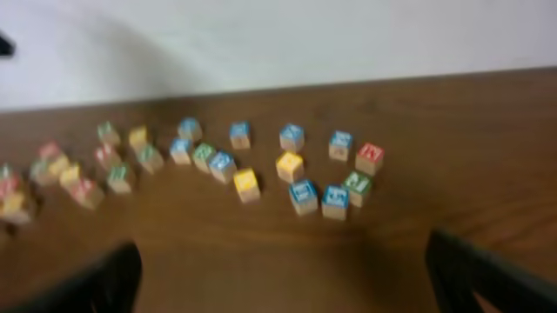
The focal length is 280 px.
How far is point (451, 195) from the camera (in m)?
0.378
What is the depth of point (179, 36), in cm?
53.8
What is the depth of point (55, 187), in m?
0.498
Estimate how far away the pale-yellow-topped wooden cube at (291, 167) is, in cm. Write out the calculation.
True size ≈ 3.9 cm
Opposite edges: (277, 167), (303, 167)
Size in pixels = 303 - 277 = 26 px
Depth = focal length · true size / size in pixels = 280 · 3.9 / 26 = 42.0 cm
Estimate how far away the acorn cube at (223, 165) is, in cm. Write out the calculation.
True size ≈ 4.3 cm
Opposite edges: (216, 179), (229, 154)
Size in pixels = √((229 - 216)² + (179 - 154)²) = 28 px
Depth = focal length · true size / size in pixels = 280 · 4.3 / 28 = 43.0 cm
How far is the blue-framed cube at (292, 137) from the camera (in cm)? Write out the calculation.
True size ≈ 4.0 cm
Opposite edges: (279, 137), (304, 137)
Size in pixels = 304 - 279 = 25 px
Depth = focal length · true size / size in pixels = 280 · 4.0 / 25 = 44.8 cm
